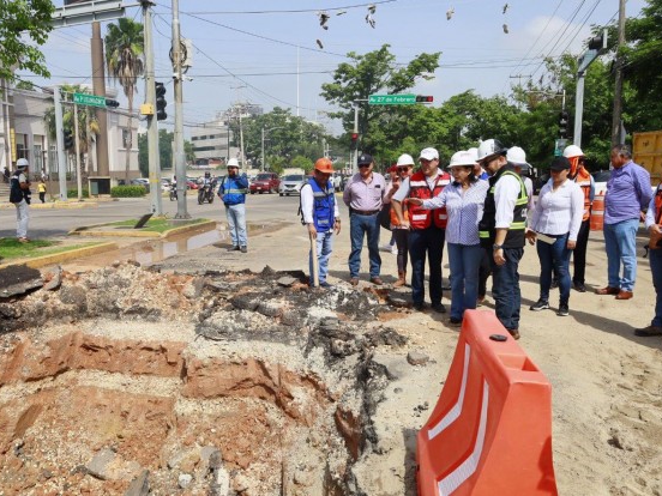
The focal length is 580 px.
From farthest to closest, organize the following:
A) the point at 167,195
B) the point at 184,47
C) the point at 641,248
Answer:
the point at 167,195, the point at 184,47, the point at 641,248

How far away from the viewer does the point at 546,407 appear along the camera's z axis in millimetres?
2287

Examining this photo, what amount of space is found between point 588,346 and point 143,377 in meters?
4.25

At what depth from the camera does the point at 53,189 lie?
3917cm

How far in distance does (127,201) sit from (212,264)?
1008 inches

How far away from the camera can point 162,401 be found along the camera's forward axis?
223 inches

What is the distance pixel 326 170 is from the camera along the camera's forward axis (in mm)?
6930

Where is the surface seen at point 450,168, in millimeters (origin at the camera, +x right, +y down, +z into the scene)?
(1138, -761, 5578)

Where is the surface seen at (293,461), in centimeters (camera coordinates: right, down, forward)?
(-30, 171, 463)

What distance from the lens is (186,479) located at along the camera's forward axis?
15.9 feet

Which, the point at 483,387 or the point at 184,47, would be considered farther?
the point at 184,47

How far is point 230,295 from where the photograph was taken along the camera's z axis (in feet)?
21.9

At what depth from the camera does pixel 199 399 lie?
17.9ft

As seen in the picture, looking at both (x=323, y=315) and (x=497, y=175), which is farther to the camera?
(x=323, y=315)

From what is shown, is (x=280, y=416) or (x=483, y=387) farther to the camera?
(x=280, y=416)

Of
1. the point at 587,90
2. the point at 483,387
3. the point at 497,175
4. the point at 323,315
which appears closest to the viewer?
the point at 483,387

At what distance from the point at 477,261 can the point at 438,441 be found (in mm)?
2766

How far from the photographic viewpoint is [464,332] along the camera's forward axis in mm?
3189

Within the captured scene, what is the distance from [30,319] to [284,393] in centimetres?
290

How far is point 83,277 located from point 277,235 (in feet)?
25.6

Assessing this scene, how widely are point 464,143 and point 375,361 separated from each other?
1626 inches

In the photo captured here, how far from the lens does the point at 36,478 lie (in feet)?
17.1

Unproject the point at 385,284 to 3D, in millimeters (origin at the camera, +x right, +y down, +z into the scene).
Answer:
(713, 479, 7628)
